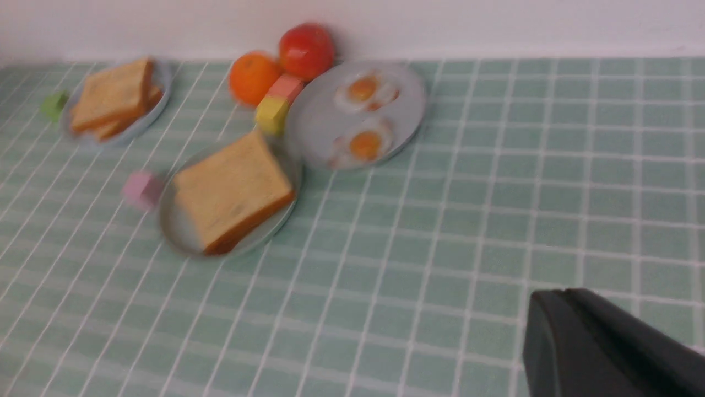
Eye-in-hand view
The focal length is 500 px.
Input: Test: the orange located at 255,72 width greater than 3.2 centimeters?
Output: Yes.
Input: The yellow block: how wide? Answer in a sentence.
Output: Measured across, the yellow block comes to 3.9 centimeters.
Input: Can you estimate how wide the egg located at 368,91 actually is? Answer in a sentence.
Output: The estimated width of the egg located at 368,91 is 7.7 centimeters.
